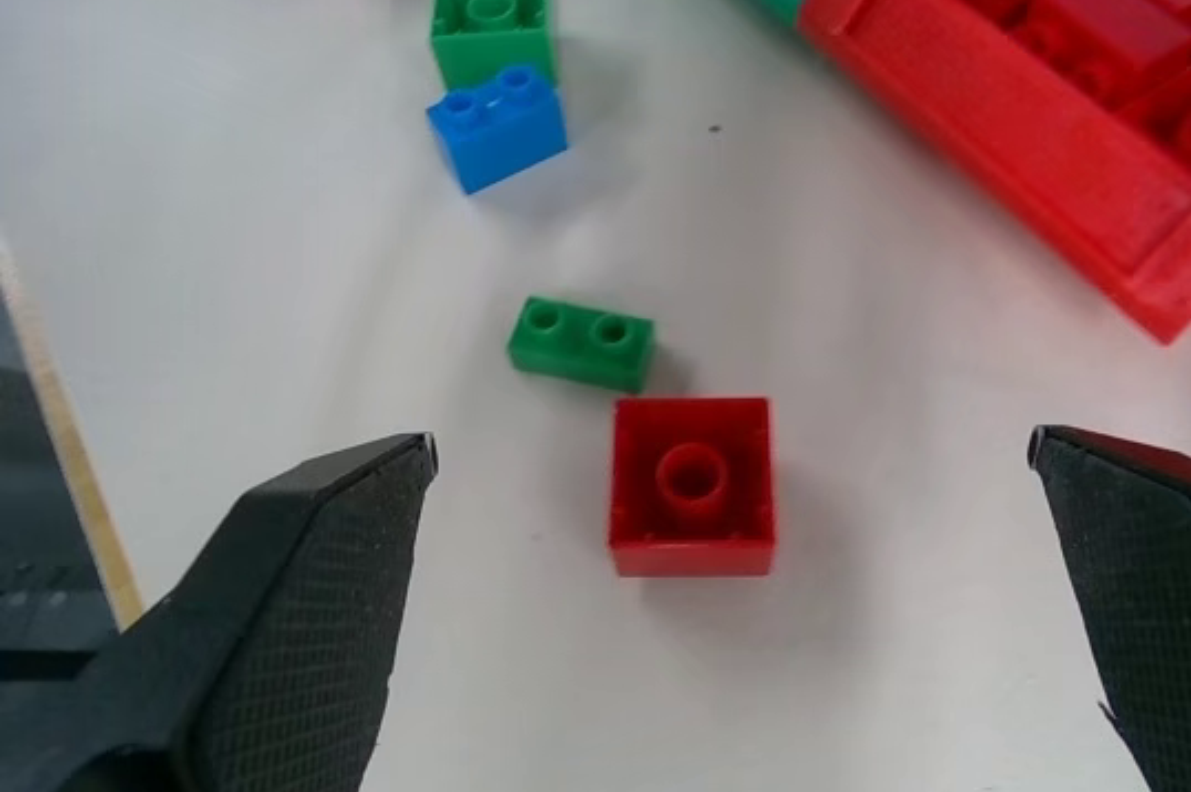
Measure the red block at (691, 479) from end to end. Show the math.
Physical size ≈ 3.6 cm
Edges: (691, 399), (691, 576)
Apparent size = 576 - 399 = 177 px
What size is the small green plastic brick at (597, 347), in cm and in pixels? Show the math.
Physical size ≈ 3.3 cm
Edges: (515, 331), (650, 358)
Apparent size = √((650 - 515)² + (358 - 331)²) = 138 px
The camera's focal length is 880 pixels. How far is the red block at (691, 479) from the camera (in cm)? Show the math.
Depth = focal length · physical size / apparent size = 880 · 3.6 / 177 = 17.9 cm
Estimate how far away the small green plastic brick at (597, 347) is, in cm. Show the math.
Depth = focal length · physical size / apparent size = 880 · 3.3 / 138 = 21.0 cm
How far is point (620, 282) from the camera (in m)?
0.226
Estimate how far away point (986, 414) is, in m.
0.201
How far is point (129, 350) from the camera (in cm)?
21.9
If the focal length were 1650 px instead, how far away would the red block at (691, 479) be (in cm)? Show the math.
Depth = focal length · physical size / apparent size = 1650 · 3.6 / 177 = 33.6 cm
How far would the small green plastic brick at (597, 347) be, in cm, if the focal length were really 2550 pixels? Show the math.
Depth = focal length · physical size / apparent size = 2550 · 3.3 / 138 = 61.0 cm
